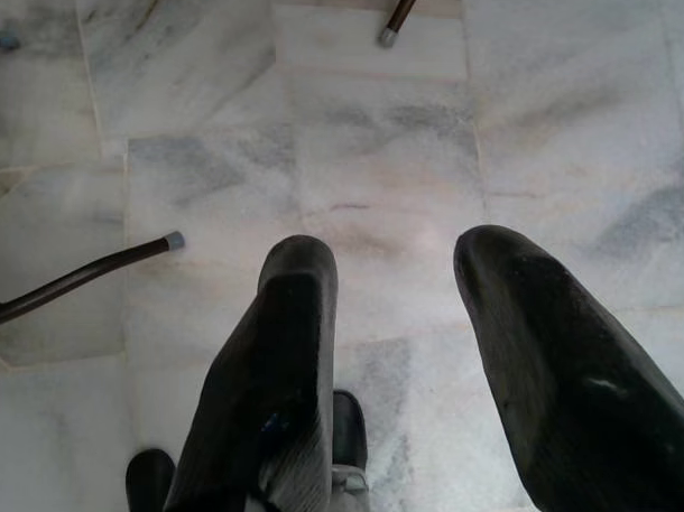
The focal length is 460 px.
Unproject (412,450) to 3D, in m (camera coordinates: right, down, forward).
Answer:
(0.097, 0.268, 0.629)

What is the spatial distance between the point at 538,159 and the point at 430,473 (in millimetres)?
488

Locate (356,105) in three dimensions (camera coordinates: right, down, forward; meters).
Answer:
(0.023, -0.238, 0.715)

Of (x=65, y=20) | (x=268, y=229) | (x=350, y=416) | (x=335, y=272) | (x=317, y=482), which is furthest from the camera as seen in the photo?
(x=65, y=20)

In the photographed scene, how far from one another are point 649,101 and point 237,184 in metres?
0.665

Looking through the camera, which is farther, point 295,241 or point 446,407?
point 446,407

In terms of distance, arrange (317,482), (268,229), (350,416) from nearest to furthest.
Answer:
1. (317,482)
2. (350,416)
3. (268,229)

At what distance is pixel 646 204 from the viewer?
0.681 meters

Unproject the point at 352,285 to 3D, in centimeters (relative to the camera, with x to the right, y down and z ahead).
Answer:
(1.6, 4.2, 66.6)

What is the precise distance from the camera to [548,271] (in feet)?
0.237

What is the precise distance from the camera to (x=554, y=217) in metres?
0.679

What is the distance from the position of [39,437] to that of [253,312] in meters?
0.744

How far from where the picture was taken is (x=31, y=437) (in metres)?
0.646

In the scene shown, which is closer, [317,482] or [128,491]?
[317,482]

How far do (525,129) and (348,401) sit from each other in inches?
19.37

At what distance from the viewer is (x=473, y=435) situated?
0.630 m

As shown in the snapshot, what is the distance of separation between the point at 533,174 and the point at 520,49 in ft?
0.700

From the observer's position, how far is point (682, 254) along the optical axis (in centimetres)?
66.8

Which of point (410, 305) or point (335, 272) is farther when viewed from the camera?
point (410, 305)

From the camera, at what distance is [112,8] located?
769mm

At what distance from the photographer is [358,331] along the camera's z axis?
2.151 feet

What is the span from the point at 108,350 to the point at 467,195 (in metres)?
0.574

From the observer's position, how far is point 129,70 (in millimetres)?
745
